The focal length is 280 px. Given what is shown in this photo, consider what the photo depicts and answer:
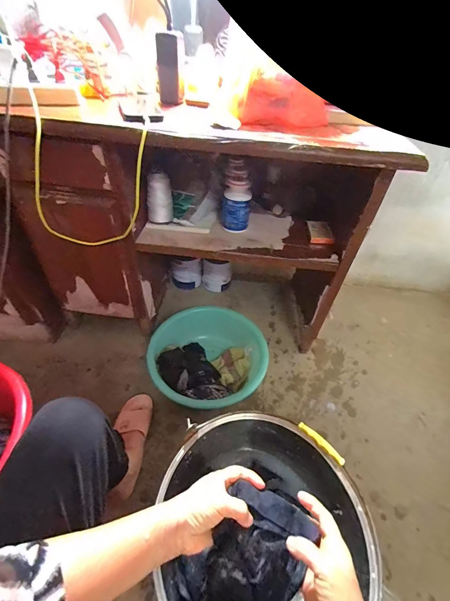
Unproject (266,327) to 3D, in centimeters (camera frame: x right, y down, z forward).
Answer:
(15.8, 10.0, 105.1)

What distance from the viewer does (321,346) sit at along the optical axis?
1020mm

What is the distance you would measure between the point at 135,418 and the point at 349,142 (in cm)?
81.5

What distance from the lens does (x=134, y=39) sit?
700 millimetres

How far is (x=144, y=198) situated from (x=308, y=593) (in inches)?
31.87

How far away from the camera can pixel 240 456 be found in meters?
0.594

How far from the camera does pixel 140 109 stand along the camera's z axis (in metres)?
0.768

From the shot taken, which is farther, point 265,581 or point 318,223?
point 318,223

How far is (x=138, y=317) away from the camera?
90.7cm

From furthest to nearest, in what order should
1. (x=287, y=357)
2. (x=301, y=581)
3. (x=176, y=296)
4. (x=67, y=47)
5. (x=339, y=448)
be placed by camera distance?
(x=176, y=296) → (x=287, y=357) → (x=339, y=448) → (x=67, y=47) → (x=301, y=581)

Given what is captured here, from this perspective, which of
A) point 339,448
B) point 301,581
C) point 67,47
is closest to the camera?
point 301,581

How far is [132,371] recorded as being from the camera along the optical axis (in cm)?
94.1

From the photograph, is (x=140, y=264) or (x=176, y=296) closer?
(x=140, y=264)

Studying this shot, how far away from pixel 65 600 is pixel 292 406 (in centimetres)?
69.6

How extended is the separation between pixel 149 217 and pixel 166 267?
30.2 cm

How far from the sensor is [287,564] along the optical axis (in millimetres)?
358

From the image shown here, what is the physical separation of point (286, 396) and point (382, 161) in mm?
673

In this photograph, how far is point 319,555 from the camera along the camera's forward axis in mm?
324

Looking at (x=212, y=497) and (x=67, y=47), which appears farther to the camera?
(x=67, y=47)

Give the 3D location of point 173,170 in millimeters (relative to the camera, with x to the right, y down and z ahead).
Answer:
(-132, -333, 714)

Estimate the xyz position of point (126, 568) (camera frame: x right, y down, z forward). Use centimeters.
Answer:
(-10.4, 28.3, 29.5)

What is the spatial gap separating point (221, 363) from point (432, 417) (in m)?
0.638

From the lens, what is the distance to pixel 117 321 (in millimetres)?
1043
